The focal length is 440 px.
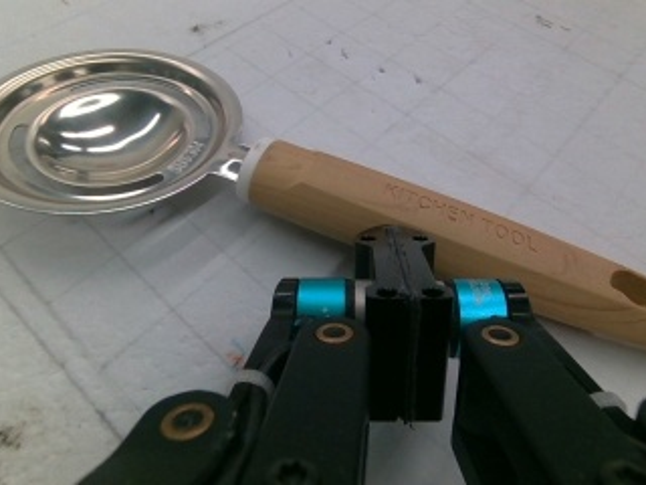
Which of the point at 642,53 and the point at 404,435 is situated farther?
the point at 642,53

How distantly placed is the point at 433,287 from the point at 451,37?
14.3cm

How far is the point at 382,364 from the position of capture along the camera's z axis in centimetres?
7.4

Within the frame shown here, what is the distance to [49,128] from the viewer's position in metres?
0.138

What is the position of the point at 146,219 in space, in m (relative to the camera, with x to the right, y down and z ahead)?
(-0.050, -0.007, 0.127)

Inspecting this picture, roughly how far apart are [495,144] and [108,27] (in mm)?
155

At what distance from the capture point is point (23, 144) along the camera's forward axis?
0.135 m

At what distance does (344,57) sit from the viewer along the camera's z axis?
169mm

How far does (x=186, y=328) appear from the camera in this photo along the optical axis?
0.110 metres

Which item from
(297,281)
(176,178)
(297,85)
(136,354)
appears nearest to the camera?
(297,281)

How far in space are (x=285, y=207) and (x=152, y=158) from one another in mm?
51

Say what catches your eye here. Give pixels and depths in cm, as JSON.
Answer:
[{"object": "spoon", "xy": [324, 203], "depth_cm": 11.2}]

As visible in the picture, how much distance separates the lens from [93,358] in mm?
105

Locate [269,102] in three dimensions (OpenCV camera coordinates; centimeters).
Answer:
(-1.9, -4.9, 15.4)

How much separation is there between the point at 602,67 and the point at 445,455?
0.539 ft

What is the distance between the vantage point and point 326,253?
12.2cm

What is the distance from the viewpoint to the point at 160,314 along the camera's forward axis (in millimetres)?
112

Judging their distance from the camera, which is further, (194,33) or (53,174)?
(194,33)
